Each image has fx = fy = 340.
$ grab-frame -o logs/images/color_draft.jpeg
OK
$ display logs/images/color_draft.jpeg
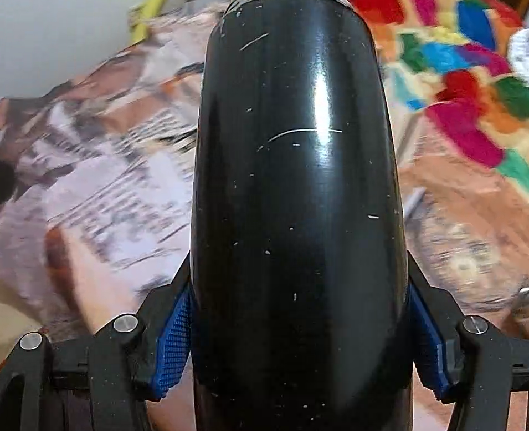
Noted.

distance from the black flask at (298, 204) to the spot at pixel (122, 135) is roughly 484 millimetres
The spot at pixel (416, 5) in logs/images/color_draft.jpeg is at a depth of 627 millimetres.
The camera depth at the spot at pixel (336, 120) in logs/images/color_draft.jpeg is 79 millimetres.
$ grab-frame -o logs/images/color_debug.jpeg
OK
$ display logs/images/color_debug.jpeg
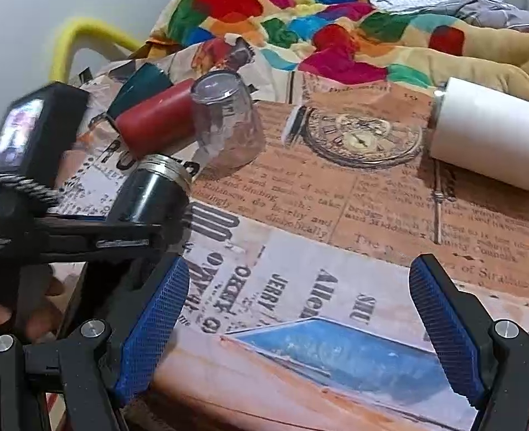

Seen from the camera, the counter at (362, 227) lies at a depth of 293 millimetres.
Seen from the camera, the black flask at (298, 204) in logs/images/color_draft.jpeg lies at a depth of 74 millimetres.
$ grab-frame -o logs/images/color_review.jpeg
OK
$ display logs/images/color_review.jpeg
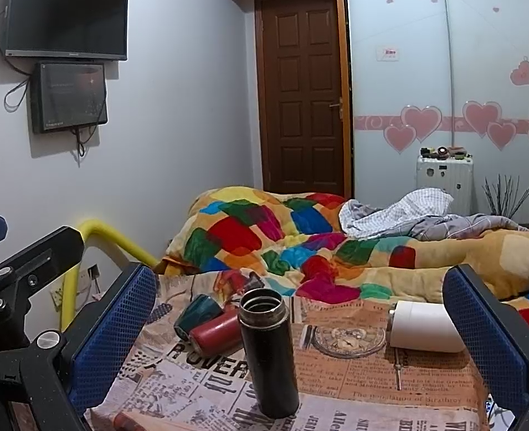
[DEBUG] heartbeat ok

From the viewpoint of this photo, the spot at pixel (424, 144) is 2145 millimetres away.
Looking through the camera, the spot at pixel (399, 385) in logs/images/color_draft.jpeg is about 71 millimetres away.
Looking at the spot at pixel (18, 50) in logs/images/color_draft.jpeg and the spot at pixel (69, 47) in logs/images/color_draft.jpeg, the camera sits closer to the spot at pixel (18, 50) in logs/images/color_draft.jpeg.
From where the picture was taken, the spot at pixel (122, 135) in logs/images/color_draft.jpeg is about 485 millimetres away.
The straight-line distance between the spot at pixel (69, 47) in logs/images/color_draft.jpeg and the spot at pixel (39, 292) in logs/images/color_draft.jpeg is 1076 millimetres.
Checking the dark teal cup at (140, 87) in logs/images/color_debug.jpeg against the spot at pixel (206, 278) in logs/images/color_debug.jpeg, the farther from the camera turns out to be the dark teal cup at (140, 87) in logs/images/color_debug.jpeg.
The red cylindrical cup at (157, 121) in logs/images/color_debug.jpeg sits 367 millimetres from the camera.
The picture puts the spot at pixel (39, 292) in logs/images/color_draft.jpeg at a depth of 330 millimetres.
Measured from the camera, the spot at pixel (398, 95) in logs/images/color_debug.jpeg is 498 millimetres away.
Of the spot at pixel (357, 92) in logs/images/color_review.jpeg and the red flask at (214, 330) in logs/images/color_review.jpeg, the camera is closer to the red flask at (214, 330) in logs/images/color_review.jpeg.
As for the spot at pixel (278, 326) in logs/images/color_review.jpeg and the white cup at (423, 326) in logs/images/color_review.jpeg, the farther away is the white cup at (423, 326) in logs/images/color_review.jpeg.
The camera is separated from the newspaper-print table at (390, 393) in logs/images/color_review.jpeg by 454 millimetres.
